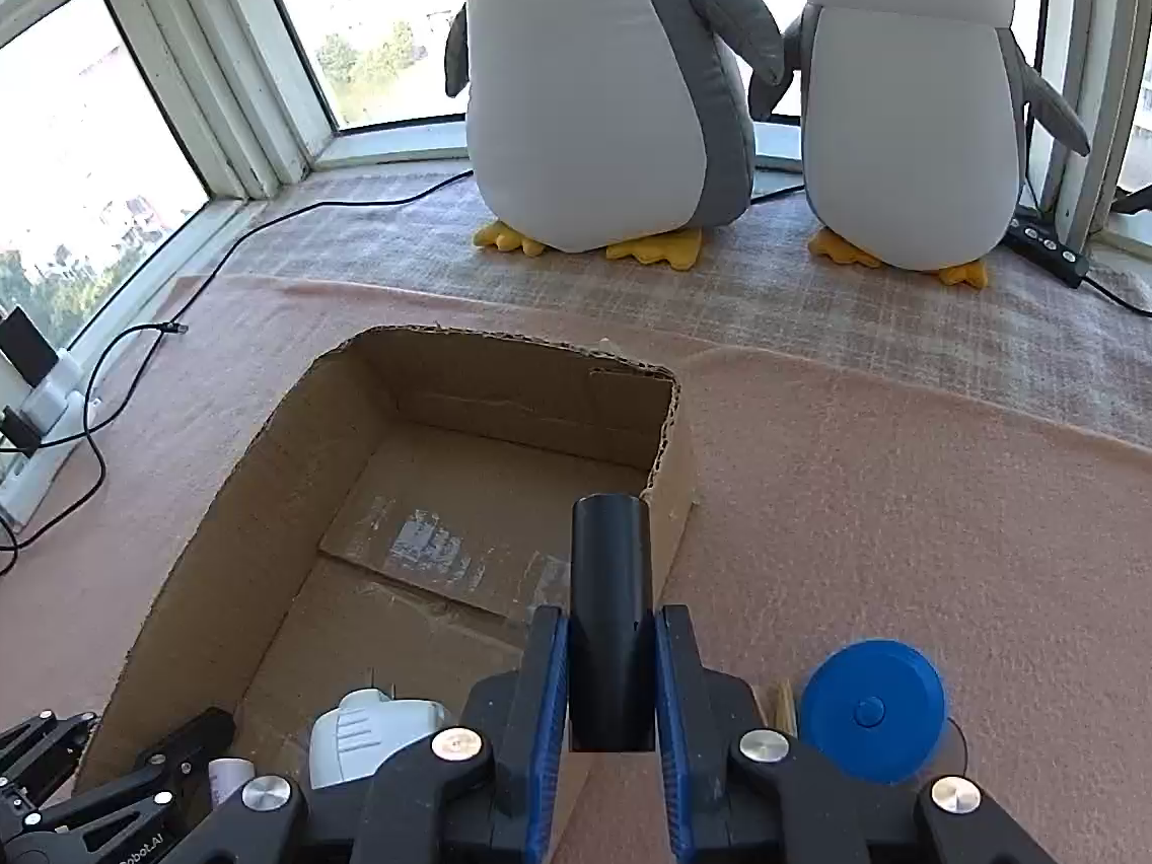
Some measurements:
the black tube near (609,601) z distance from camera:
11.5cm
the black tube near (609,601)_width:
1.5cm
